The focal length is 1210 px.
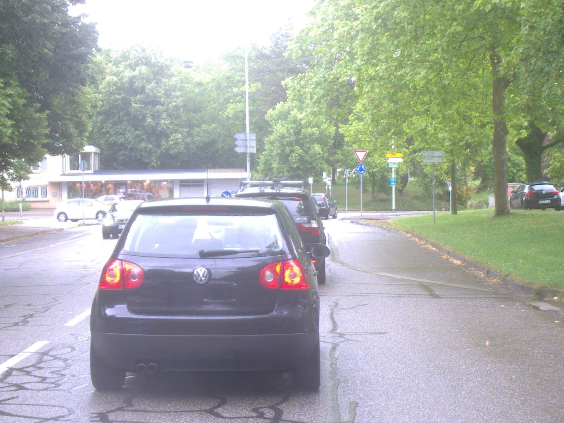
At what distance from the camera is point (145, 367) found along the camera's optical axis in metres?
8.81

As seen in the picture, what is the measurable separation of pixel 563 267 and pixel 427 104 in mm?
28284

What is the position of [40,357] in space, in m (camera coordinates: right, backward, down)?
(-2.23, -11.18, 1.34)

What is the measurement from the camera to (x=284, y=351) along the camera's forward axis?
333 inches

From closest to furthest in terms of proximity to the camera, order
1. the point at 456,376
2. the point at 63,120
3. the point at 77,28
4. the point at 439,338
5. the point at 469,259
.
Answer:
the point at 456,376 → the point at 439,338 → the point at 77,28 → the point at 469,259 → the point at 63,120

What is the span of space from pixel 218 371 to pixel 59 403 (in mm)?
1207

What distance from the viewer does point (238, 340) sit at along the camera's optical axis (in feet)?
27.6

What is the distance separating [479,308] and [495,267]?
25.6 ft

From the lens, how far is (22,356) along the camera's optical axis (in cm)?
1127

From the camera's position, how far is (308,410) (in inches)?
330

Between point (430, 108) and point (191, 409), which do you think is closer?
point (191, 409)

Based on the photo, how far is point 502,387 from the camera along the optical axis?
373 inches

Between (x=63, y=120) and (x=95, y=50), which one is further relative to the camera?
(x=63, y=120)

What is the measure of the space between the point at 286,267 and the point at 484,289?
1145 centimetres

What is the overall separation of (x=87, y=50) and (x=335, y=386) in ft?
57.5

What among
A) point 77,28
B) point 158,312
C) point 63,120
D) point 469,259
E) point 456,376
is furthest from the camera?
point 63,120

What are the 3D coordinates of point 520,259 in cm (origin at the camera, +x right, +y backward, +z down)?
(468, -2370, 93)

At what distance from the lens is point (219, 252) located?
8.92 m

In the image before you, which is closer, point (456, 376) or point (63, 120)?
point (456, 376)

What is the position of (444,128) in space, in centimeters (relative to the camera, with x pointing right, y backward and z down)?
(773, -5745, -393)

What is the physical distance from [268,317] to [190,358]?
617mm

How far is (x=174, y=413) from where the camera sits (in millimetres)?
8465

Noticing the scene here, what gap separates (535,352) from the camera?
1168cm
